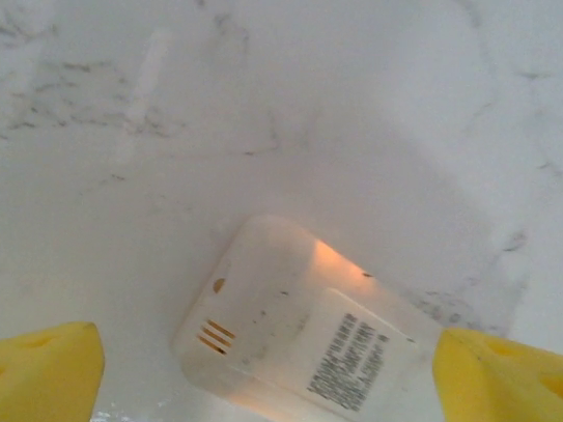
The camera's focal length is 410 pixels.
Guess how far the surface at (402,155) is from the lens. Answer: I'd say 15.1 cm.
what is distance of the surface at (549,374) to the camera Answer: 7.2 cm or so.
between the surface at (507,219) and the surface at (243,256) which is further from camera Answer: The surface at (507,219), I'd say.
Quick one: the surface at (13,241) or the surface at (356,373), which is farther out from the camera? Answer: It would be the surface at (356,373).
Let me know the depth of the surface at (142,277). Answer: Estimated at 11.5 cm.
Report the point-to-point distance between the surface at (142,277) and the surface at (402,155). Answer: Roughly 10.0 cm.
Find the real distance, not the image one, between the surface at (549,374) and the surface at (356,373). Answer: About 6.1 cm apart.
